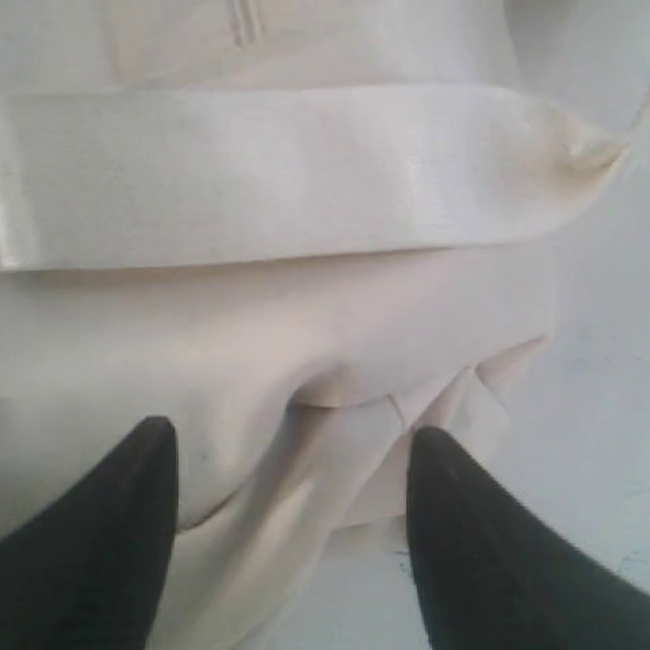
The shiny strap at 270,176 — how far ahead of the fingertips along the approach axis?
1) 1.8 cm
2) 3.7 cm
2)
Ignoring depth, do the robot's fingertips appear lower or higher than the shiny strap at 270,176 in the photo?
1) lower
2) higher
1)
